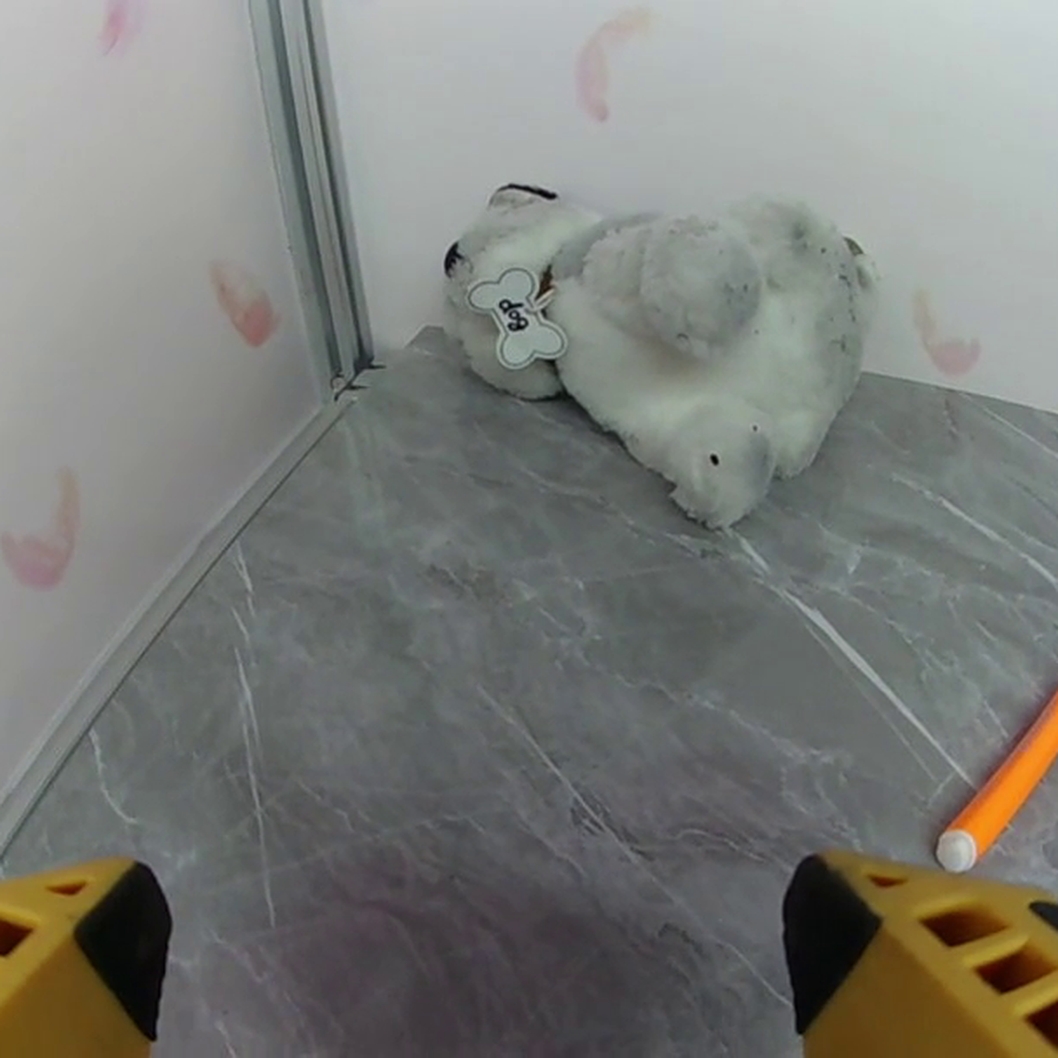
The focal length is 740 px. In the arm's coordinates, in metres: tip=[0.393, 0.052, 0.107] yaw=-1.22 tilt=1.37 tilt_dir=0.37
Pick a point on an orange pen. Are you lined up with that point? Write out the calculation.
Orange pen: at (970, 836)
Going straight down, the gripper lands at: (515, 1044)
Gap right in the image ≈ 0.138 m
Gap up in the image ≈ 0.034 m
Image right, in the arm's axes = (cos(yaw), sin(yaw)) = (cos(-1.22), sin(-1.22)) = (0.344, -0.939)
Image up, in the arm's axes = (-sin(yaw), cos(yaw)) = (0.939, 0.344)
Move = gap right * image right + gap up * image up = 0.138 * (0.344, -0.939) + 0.034 * (0.939, 0.344) = (0.079, -0.118) m
Target = tip + move = (0.393, 0.052) + (0.079, -0.118) = (0.472, -0.066) m
Distance to move = sqrt(0.079^2 + (-0.118)^2) = 0.142 m
Lined up (within 0.02 m)? 0.142 >= 0.02, so no
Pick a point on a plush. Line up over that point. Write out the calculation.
Plush: at (705, 336)
Going straight down, the gripper lands at: (515, 1044)
Gap right in the image ≈ 0.079 m
Gap up in the image ≈ 0.197 m
Image right, in the arm's axes = (cos(yaw), sin(yaw)) = (cos(-1.22), sin(-1.22)) = (0.344, -0.939)
Image up, in the arm's axes = (-sin(yaw), cos(yaw)) = (0.939, 0.344)
Move = gap right * image right + gap up * image up = 0.079 * (0.344, -0.939) + 0.197 * (0.939, 0.344) = (0.212, -0.006) m
Target = tip + move = (0.393, 0.052) + (0.212, -0.006) = (0.605, 0.046) m
Distance to move = sqrt(0.212^2 + (-0.006)^2) = 0.212 m
Lined up to begin with (within 0.02 m)? 0.212 >= 0.02, so no
